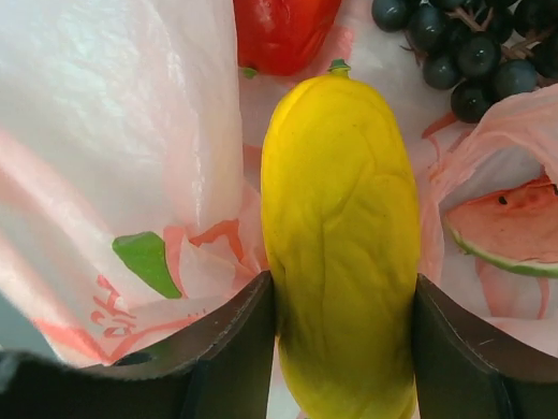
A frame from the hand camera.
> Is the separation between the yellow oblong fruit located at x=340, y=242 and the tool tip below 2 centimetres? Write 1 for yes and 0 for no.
0
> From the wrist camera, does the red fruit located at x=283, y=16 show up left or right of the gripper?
left
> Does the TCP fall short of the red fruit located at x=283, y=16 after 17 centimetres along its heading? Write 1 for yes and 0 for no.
0
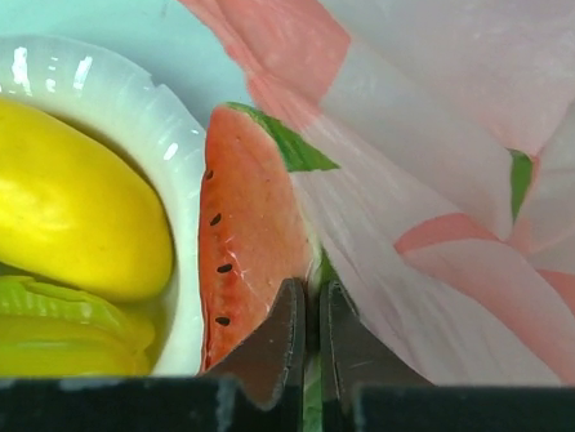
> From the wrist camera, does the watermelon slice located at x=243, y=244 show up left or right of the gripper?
left
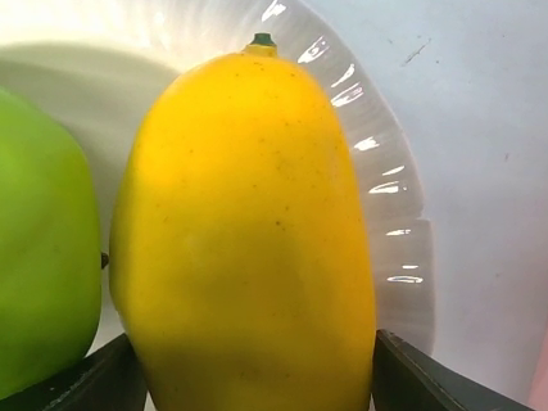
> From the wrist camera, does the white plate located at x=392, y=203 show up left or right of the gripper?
right
